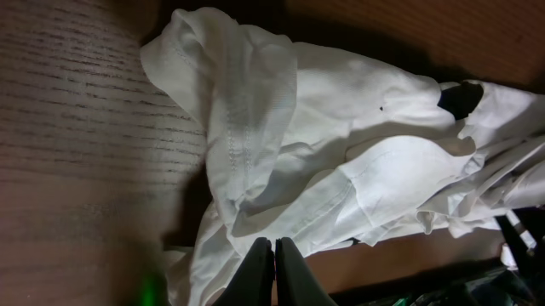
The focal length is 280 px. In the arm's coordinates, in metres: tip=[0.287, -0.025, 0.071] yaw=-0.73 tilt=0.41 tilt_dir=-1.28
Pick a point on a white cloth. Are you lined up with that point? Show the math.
White cloth: at (337, 145)
Where the gripper would land: (240, 175)
Gap right in the picture ~ 0.060 m
Gap up in the picture ~ -0.009 m (measured in the arm's xy plane; from this camera angle, the point appears above the landing spot)
Picture right, in the arm's axes = (cos(yaw), sin(yaw)) = (cos(-0.73), sin(-0.73)) = (0.745, -0.667)
Picture up, in the arm's axes = (-sin(yaw), cos(yaw)) = (0.667, 0.745)
Move = gap right * picture right + gap up * picture up = 0.060 * (0.745, -0.667) + (-0.009) * (0.667, 0.745) = (0.039, -0.047) m
Target = tip + move = (0.287, -0.025) + (0.039, -0.047) = (0.326, -0.072) m
Distance to move = sqrt(0.039**2 + (-0.047)**2) = 0.061 m
Lined up (within 0.02 m)? 0.061 >= 0.02, so no
